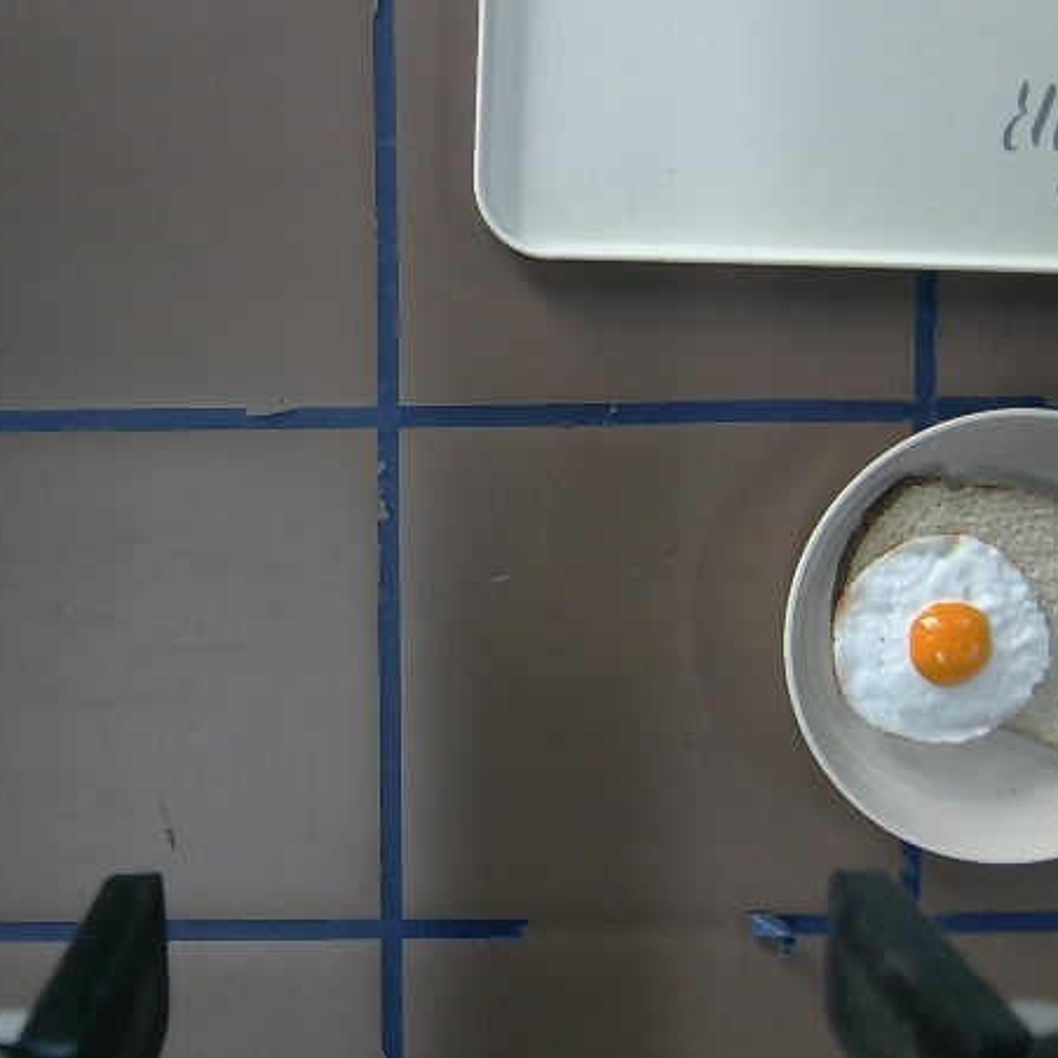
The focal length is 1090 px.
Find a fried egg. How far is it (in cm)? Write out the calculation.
Pixel: (941, 629)
Edges: (843, 688), (1034, 592)
Size in pixels = √((1034 − 843)² + (688 − 592)²) = 214 px
Physical size ≈ 9.2 cm
Depth = focal length × physical size / size in pixels = 1090 × 9.2 / 214 = 46.9 cm
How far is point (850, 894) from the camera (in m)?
0.14
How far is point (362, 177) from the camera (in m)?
0.49
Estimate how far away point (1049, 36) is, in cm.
47.9
